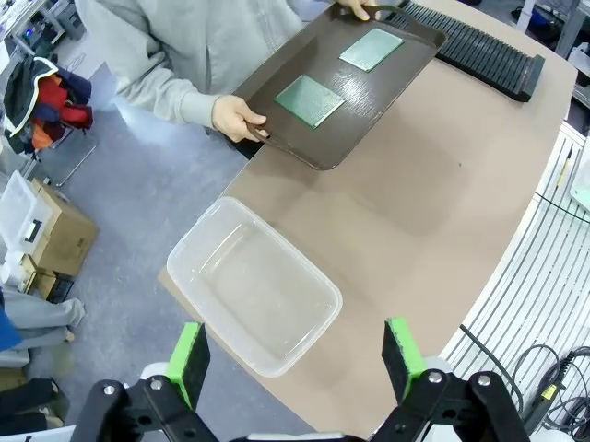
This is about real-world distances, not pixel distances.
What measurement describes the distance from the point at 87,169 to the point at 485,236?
2499mm

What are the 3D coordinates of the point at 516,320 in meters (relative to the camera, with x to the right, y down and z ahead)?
(0.539, 0.234, 0.662)

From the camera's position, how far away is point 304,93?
59.5 centimetres

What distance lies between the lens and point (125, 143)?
2086 mm

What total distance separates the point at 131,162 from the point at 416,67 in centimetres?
198.1

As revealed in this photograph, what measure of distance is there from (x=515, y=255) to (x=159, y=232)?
171.7 cm

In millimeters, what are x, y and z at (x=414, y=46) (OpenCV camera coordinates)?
(234, -352, 561)

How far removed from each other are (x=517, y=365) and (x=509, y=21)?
2367mm

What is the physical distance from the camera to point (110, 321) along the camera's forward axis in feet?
5.56

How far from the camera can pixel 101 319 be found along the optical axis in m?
1.71

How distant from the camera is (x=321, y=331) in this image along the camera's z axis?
1.779 ft

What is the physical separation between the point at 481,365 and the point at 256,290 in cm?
55.9

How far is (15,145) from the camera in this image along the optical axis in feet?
5.51

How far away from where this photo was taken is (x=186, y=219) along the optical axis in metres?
1.78

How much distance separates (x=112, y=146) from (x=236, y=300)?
6.570 ft

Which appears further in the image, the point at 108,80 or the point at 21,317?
the point at 108,80

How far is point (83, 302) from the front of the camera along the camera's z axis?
1.78 meters

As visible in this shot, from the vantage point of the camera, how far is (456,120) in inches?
27.47

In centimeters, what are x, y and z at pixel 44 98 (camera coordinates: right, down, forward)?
(-169.3, -85.8, 166.5)

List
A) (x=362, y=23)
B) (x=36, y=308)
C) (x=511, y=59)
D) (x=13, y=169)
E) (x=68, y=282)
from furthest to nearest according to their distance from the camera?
(x=13, y=169), (x=68, y=282), (x=36, y=308), (x=511, y=59), (x=362, y=23)

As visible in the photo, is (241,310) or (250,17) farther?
(241,310)

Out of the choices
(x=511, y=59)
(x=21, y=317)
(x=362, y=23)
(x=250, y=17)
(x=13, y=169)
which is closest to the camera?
(x=250, y=17)
